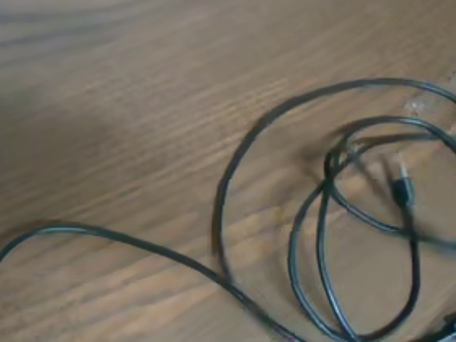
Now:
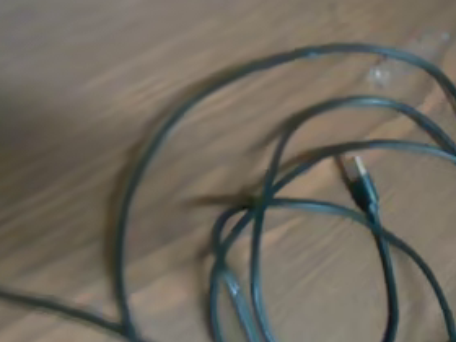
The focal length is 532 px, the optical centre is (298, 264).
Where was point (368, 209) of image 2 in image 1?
[405, 205]
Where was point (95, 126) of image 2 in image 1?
[202, 127]
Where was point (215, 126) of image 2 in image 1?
[288, 134]
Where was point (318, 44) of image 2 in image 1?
[369, 78]
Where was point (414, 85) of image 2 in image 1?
[444, 114]
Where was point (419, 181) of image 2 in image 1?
[443, 188]
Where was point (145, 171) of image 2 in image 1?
[235, 163]
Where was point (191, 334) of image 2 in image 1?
[262, 285]
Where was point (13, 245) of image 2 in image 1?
[141, 206]
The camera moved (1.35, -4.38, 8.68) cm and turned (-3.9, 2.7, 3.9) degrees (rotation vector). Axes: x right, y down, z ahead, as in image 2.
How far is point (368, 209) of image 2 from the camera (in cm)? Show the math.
Same point in image 1: (405, 205)
Lens distortion: small
Without the rotation = (405, 205) rotated by (3.9, -2.7, -3.9) degrees = (375, 162)
Parallax in y = 162 - 209 = -47 px
Pixels from centre = 162 - 264 = -102 px
Depth = (focal length * move down - pixels from centre * move ahead) / parallax = (532 * (-4.38) - (-102) * 8.68) / (-47) = (-2330.16 - (-885.36)) / (-47) = -1444.8 / (-47) = 30.7 cm
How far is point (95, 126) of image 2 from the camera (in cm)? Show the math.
Same point in image 1: (202, 127)
Lens distortion: small
Without the rotation = (202, 127) rotated by (3.9, -2.7, -3.9) degrees = (163, 94)
Parallax in x = 163 - 95 = 68 px
Pixels from centre = 163 - 298 = -135 px
Depth = (focal length * move right - pixels from centre * move ahead) / parallax = (532 * 1.35 - (-135) * 8.68) / 68 = (718.2 - (-1171.8)) / 68 = 1890 / 68 = 27.8 cm
